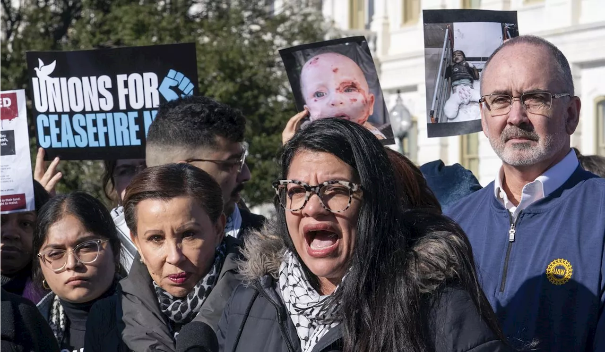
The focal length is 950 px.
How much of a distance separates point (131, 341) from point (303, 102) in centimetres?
191

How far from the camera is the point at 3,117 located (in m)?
5.30

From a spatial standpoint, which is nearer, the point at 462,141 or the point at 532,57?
the point at 532,57

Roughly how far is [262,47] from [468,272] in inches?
699

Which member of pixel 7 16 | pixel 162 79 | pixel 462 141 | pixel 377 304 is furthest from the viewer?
pixel 462 141

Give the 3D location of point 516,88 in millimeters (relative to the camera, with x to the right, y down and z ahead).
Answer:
(795, -324, 3516)

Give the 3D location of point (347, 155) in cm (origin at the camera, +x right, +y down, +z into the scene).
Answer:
(14, -6, 295)

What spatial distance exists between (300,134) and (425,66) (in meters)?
1.79

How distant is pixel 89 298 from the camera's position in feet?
14.0

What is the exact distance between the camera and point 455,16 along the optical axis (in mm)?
4660

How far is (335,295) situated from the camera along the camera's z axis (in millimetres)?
2902

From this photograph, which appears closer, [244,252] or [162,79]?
[244,252]

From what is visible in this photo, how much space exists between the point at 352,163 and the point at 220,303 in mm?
978

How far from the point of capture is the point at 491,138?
12.0ft

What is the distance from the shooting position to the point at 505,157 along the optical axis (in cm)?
357

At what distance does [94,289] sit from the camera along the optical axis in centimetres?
426

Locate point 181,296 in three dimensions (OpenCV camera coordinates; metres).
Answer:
(-0.48, 0.48, 3.76)

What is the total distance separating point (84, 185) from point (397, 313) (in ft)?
52.4

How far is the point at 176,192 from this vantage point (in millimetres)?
3727

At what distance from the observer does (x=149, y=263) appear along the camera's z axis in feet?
12.1

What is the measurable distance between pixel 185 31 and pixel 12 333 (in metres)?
17.0

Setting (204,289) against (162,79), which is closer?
(204,289)

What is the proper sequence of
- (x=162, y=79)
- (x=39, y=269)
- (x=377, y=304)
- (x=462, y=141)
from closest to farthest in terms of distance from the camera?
(x=377, y=304), (x=39, y=269), (x=162, y=79), (x=462, y=141)
